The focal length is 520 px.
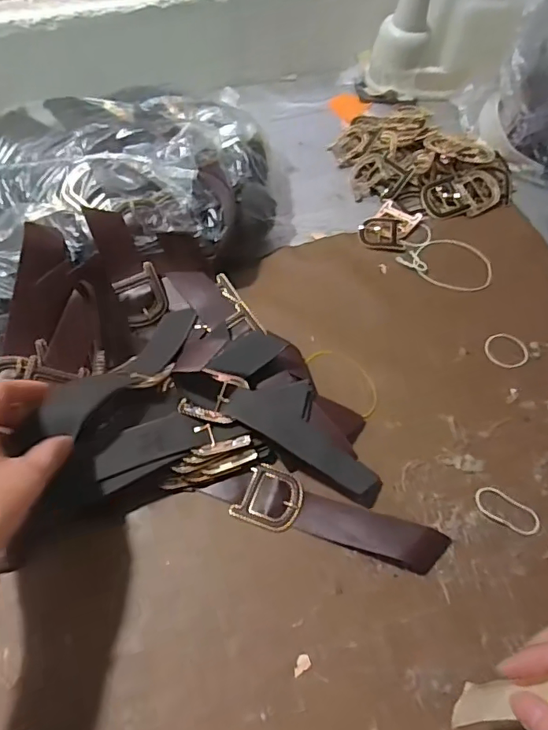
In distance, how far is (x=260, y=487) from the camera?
1.352 feet

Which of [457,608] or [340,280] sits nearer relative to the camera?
[457,608]

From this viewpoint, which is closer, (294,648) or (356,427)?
(294,648)

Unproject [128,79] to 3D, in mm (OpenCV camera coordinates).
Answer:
(-191, -375, 676)

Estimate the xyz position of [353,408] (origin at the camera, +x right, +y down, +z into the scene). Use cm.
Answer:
(7.1, 3.9, 45.9)

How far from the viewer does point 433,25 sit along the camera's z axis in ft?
2.225

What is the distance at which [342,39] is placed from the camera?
0.728 meters

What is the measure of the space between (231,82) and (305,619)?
2.230 ft

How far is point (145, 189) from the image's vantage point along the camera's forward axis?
46.6 cm

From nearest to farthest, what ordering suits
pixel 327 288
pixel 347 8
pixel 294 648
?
pixel 294 648 → pixel 327 288 → pixel 347 8

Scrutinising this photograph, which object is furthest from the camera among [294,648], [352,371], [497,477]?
[352,371]

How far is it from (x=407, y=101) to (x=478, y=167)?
182 mm

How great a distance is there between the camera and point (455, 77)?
686 mm

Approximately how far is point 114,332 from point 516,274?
1.343 ft

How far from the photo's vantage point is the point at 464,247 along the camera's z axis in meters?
0.557

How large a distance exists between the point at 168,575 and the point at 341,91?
663 mm

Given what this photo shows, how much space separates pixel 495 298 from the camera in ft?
1.726

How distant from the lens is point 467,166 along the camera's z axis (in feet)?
2.005

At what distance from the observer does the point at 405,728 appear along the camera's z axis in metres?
0.334

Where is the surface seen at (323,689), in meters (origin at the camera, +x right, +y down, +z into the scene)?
(0.033, 0.216, 0.343)

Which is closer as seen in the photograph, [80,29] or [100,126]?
[100,126]

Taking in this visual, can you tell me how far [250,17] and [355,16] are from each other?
0.151m

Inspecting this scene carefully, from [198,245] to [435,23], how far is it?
482 mm
